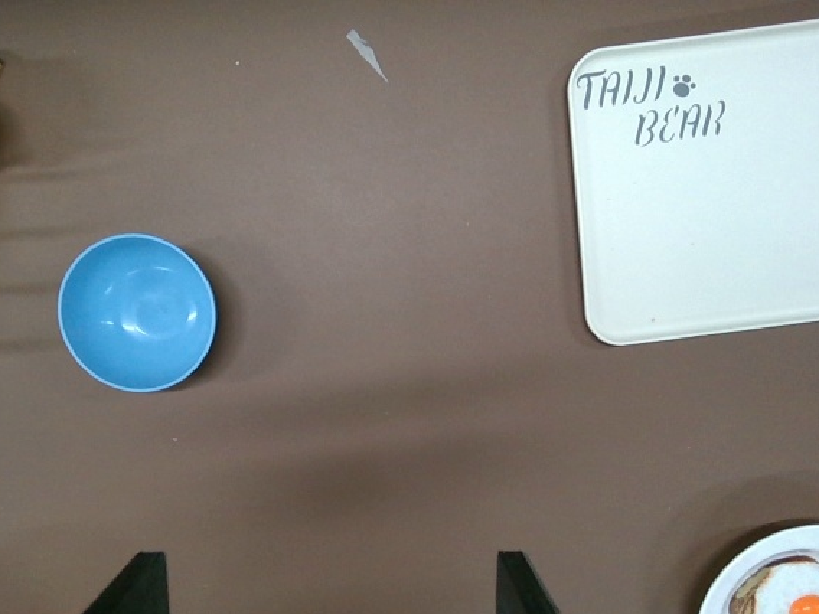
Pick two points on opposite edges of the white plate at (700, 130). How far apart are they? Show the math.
Actual size: about 26.7 cm
Opposite edges: (694, 36), (719, 332)
Size in pixels = sqrt((719 - 694)^2 + (332 - 36)^2) = 297 px
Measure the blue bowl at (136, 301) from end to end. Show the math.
Actual size: about 13.7 cm
Opposite edges: (136, 234), (136, 391)
Size in pixels = 391 - 234 = 157 px
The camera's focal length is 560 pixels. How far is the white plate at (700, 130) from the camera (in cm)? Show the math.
Depth = focal length * actual size / size in pixels = 560 * 26.7 / 297 = 50.3 cm
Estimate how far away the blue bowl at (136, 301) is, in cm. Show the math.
Depth = focal length * actual size / size in pixels = 560 * 13.7 / 157 = 48.9 cm
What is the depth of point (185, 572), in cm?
55.5
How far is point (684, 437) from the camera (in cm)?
53.8
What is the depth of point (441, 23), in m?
0.491
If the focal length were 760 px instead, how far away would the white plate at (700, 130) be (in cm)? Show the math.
Depth = focal length * actual size / size in pixels = 760 * 26.7 / 297 = 68.3 cm
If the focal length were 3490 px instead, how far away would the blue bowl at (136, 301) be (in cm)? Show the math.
Depth = focal length * actual size / size in pixels = 3490 * 13.7 / 157 = 304.5 cm
